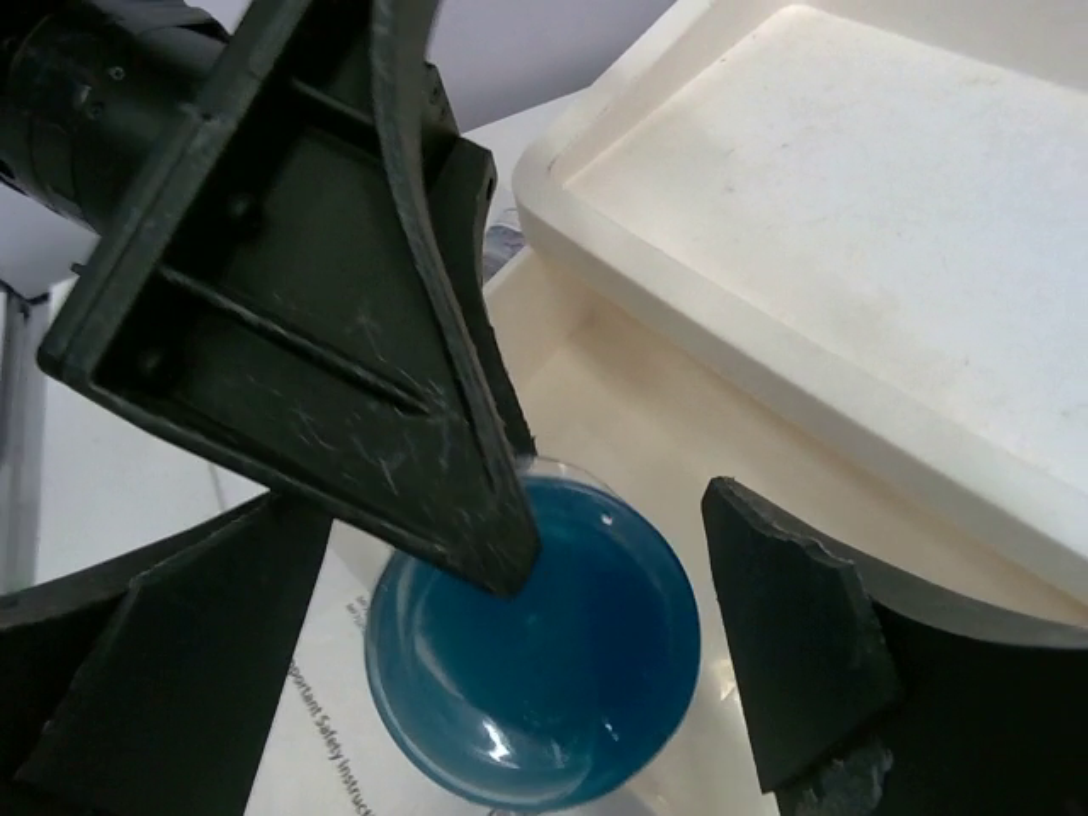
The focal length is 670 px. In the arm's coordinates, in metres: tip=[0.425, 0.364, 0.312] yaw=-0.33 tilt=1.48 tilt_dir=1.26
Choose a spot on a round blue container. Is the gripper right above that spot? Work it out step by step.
Round blue container: pixel (534, 701)
Spot straight below the gripper: (516, 492)
Error right in the picture ≈ 0.005 m
Error up in the picture ≈ -0.045 m
Picture right, in the arm's axes = (cos(yaw), sin(yaw)) = (cos(-0.33), sin(-0.33)) = (0.946, -0.324)
Picture up, in the arm's axes = (-sin(yaw), cos(yaw)) = (0.324, 0.946)
Move = error right × picture right + error up × picture up = 0.005 × (0.946, -0.324) + (-0.045) × (0.324, 0.946) = (-0.010, -0.044) m
Target = tip + move = (0.425, 0.364) + (-0.010, -0.044) = (0.415, 0.320) m
Distance to move = √((-0.010)² + (-0.044)²) = 0.045 m
Lined up (within 0.02 m)? 0.045 ≥ 0.02, so no
